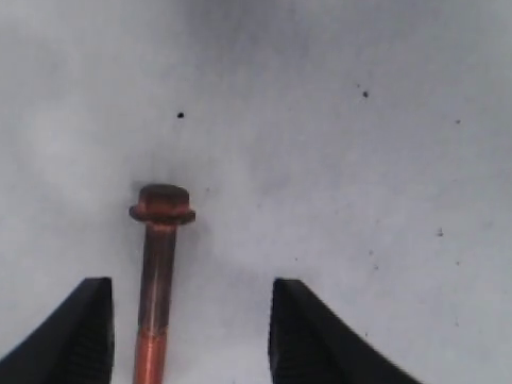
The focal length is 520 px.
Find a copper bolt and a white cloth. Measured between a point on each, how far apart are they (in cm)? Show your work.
Copper bolt: at (157, 295), depth ~ 17.0 cm
White cloth: at (378, 49), depth ~ 16.9 cm
Difference across the image ~ 10.6 cm
Depth difference = 17.0 - 16.9 = 0.1 cm
Straight-line distance = sqrt(difference across the image**2 + depth difference**2) = sqrt(10.6**2 + 0.1**2) = 10.6 cm
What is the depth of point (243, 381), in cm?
17.7
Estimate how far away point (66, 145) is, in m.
0.17
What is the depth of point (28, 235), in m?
0.18
